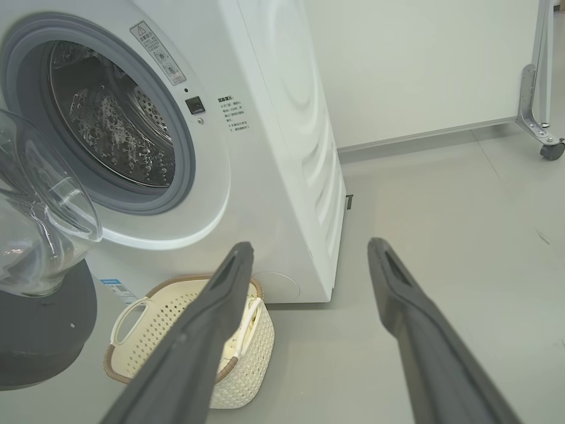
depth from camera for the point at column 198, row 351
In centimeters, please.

7.1 cm.

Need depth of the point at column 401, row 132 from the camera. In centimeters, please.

99.8 cm.

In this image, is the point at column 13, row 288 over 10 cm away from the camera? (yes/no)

Yes.

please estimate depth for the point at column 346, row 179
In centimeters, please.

103.9 cm.

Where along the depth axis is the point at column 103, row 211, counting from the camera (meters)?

0.620 m.

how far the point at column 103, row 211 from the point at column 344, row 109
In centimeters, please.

76.1 cm.

